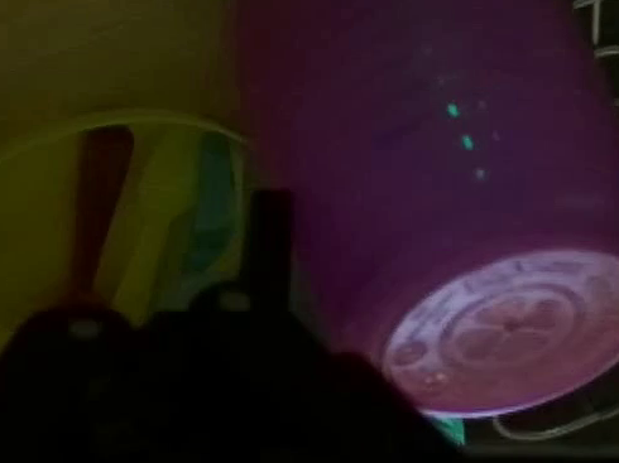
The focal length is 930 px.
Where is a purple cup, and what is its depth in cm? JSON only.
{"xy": [484, 245], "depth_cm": 13.9}
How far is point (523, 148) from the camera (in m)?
0.145
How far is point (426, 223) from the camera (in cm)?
14.2
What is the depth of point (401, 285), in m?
0.142
